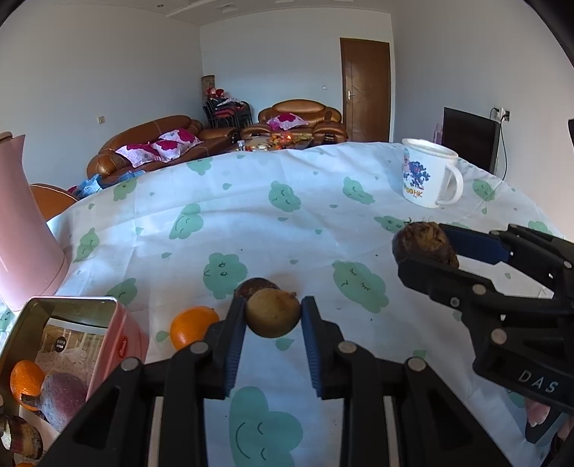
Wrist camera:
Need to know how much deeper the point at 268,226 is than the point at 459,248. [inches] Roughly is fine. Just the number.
6
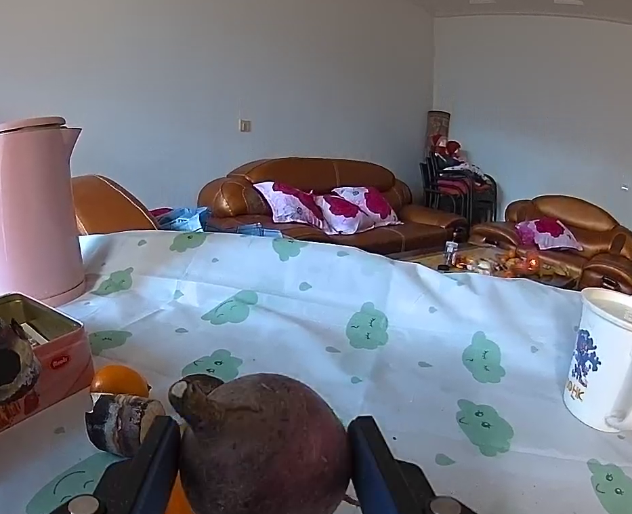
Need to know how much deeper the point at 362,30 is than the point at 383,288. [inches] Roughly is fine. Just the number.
126
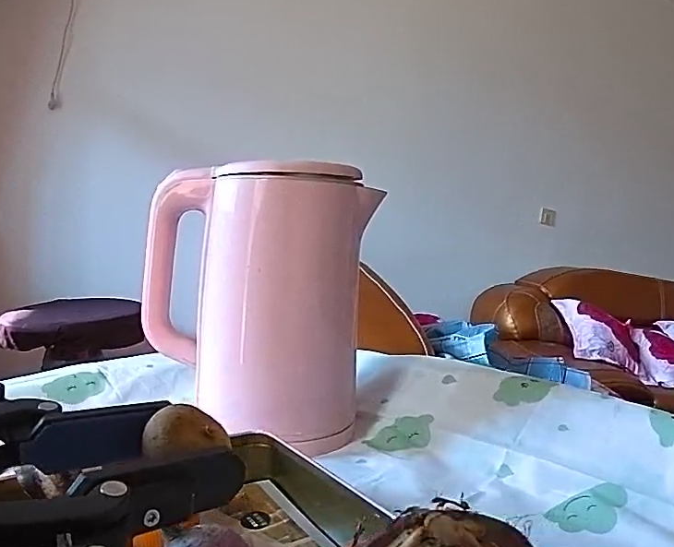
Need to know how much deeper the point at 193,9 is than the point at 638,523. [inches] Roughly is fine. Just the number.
81
